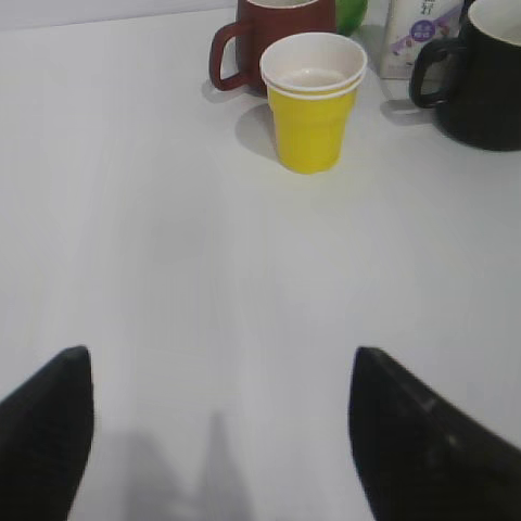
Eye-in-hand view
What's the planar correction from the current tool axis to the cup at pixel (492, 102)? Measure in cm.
19.8 centimetres to the right, 3.1 centimetres up.
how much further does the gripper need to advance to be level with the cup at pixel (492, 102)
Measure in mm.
Roughly 295 millimetres.
